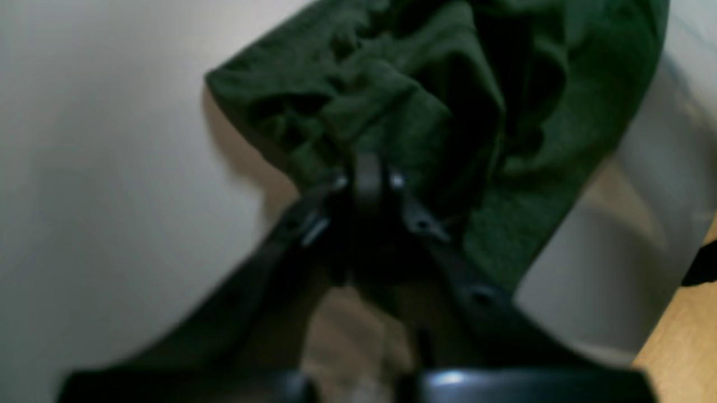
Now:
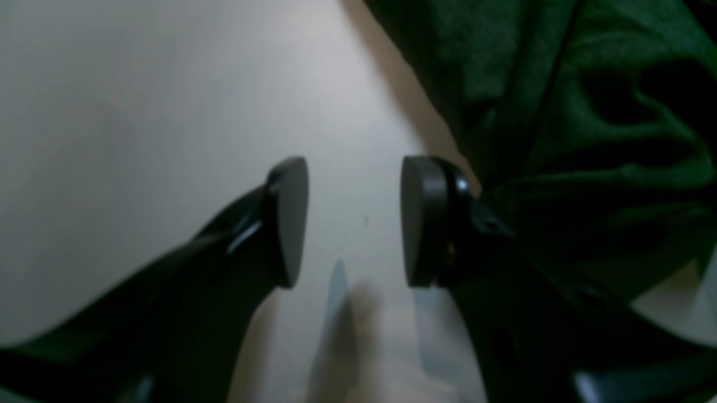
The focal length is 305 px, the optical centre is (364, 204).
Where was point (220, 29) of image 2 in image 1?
[118, 95]
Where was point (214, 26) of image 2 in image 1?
[113, 93]
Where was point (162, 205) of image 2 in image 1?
[70, 250]
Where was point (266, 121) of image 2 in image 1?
[162, 169]
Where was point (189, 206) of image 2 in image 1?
[95, 248]
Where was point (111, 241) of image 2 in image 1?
[22, 288]
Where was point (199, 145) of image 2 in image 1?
[102, 195]
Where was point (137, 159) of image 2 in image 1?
[45, 212]
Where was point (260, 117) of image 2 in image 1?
[156, 166]
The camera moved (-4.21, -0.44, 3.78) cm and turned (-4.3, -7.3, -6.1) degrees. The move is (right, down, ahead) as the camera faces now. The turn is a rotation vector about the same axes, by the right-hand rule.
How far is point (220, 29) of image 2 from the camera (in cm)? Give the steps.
In image 1: (118, 95)
Lens distortion: small
With the camera's turn undone = (118, 95) rotated by (4.3, 7.3, 6.1) degrees = (183, 57)
Parallax in x = 183 - 220 = -37 px
Pixels from centre = 183 - 364 = -181 px
Depth = (focal length * move right - pixels from centre * move ahead) / parallax = (305 * (-4.21) - (-181) * 3.78) / (-37) = (-1284.05 - (-684.18)) / (-37) = -599.87 / (-37) = 16.2 cm
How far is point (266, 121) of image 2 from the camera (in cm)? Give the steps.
In image 1: (162, 169)
Lens distortion: small
With the camera's turn undone = (162, 169) rotated by (4.3, 7.3, 6.1) degrees = (217, 131)
Parallax in x = 217 - 266 = -49 px
Pixels from centre = 217 - 364 = -147 px
Depth = (focal length * move right - pixels from centre * move ahead) / parallax = (305 * (-4.21) - (-147) * 3.78) / (-49) = (-1284.05 - (-555.66)) / (-49) = -728.39 / (-49) = 14.9 cm
